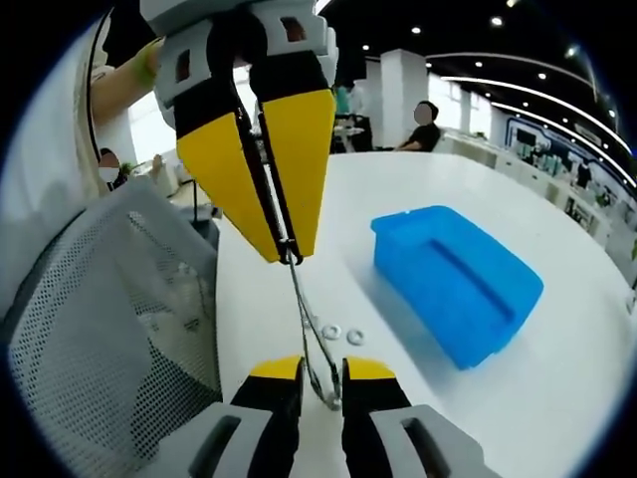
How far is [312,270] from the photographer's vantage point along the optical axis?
23.0 centimetres

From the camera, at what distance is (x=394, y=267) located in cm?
19.2

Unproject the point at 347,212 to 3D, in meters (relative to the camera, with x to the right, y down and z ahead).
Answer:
(0.043, -0.069, 0.335)

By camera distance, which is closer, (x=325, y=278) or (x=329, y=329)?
(x=329, y=329)

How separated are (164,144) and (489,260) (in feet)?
15.780

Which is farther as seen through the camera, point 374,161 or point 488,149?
point 488,149

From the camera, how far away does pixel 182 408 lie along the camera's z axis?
11.0 cm

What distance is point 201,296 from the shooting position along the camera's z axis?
0.212 meters

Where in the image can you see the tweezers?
(303, 309)

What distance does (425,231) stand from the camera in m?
0.241

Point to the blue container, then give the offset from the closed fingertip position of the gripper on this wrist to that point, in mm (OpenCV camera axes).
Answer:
(458,283), offset (146, -31, 69)

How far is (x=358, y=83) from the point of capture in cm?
316.8

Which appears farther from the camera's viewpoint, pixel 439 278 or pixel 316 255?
pixel 316 255

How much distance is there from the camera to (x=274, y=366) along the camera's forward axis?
0.274ft

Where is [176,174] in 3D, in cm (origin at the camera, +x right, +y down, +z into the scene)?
(-296.4, -164.2, 330.9)

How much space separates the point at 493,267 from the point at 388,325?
138mm

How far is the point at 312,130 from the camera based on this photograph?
0.158ft

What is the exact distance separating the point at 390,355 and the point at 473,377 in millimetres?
79

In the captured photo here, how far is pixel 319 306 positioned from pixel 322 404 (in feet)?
0.299
